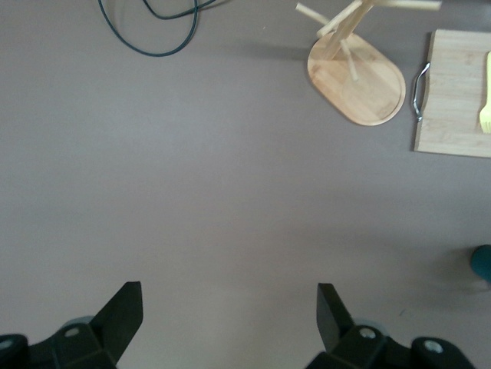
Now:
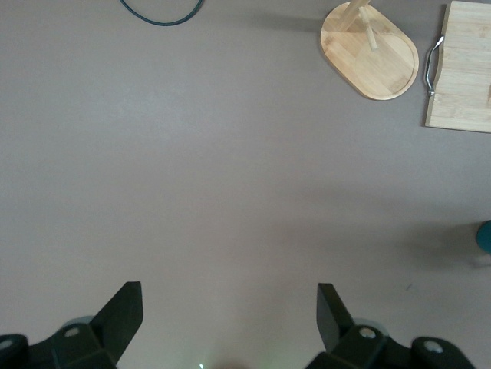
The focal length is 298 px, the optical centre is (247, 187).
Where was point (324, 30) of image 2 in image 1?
[310, 58]
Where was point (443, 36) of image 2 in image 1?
[428, 63]
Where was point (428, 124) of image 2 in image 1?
[417, 148]
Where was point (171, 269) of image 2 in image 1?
[163, 291]
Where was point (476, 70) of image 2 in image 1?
[462, 96]
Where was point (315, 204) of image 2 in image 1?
[305, 228]
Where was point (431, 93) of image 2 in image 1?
[419, 118]
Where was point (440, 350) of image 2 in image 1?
on the gripper
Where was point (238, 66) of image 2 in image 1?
[228, 94]
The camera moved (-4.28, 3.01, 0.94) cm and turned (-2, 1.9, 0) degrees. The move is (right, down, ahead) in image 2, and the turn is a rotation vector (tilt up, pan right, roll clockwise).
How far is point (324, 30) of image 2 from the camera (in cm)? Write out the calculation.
Match in image 1: (310, 58)
Lens distortion: small
Corrected for the turn = (310, 58) rotated by (2, -1.9, 0) degrees = (301, 46)
Shift in x = 301 - 324 = -23 px
Pixels from centre = 301 - 247 = 54 px
Depth = (focal length * move right - pixels from centre * move ahead) / shift = (298 * (-4.28) - 54 * 0.94) / (-23) = (-1275.44 - 50.76) / (-23) = -1326.2 / (-23) = 57.7 cm
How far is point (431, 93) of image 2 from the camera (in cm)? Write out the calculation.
Match in image 1: (419, 118)
Lens distortion: small
Corrected for the turn = (419, 118) rotated by (2, -1.9, 0) degrees = (407, 108)
Shift in x = 407 - 431 = -24 px
Pixels from centre = 407 - 247 = 160 px
Depth = (focal length * move right - pixels from centre * move ahead) / shift = (298 * (-4.28) - 160 * 0.94) / (-24) = (-1275.44 - 150.4) / (-24) = -1425.84 / (-24) = 59.4 cm
